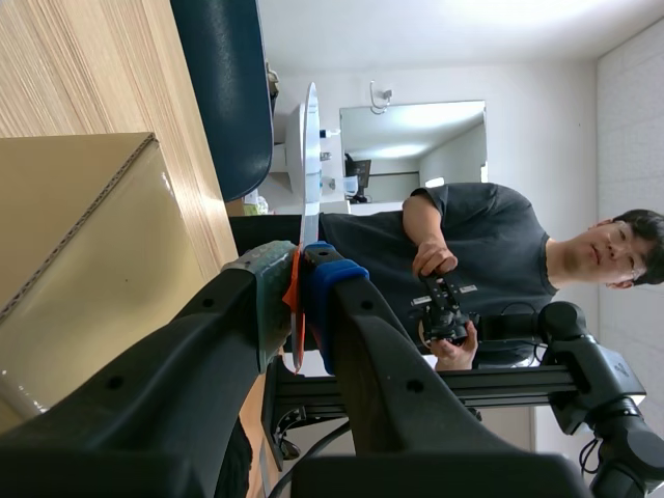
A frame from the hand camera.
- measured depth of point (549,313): 0.99 m
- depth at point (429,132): 2.97 m
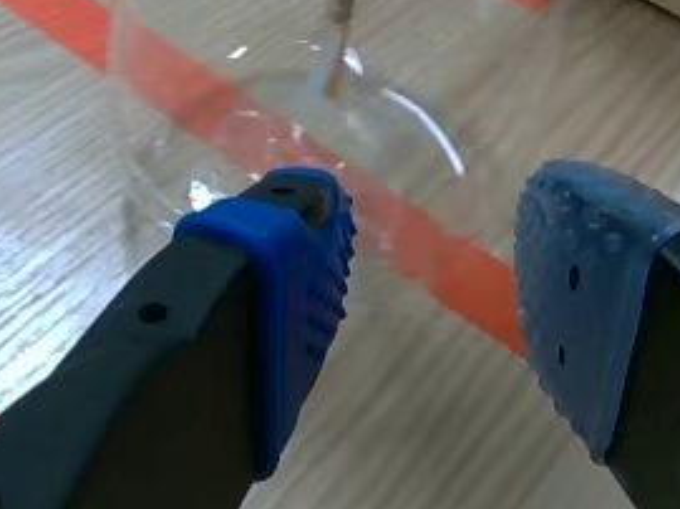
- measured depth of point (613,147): 0.26 m
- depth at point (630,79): 0.28 m
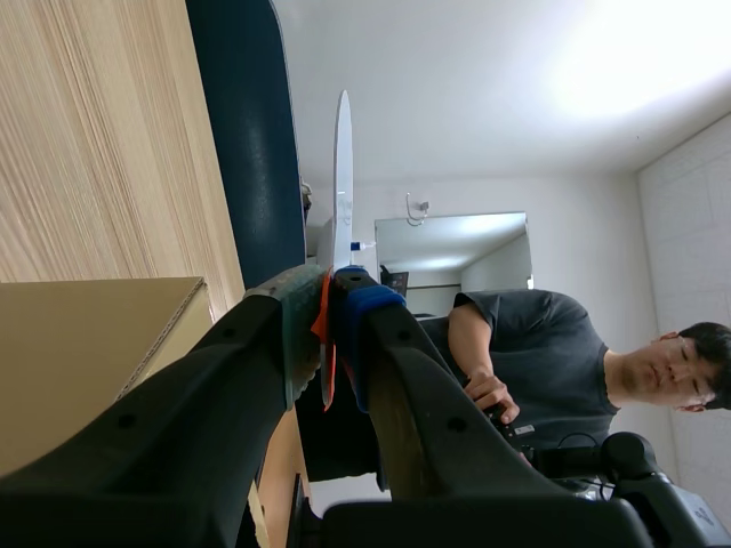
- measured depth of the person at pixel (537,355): 1.04 m
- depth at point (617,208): 2.77 m
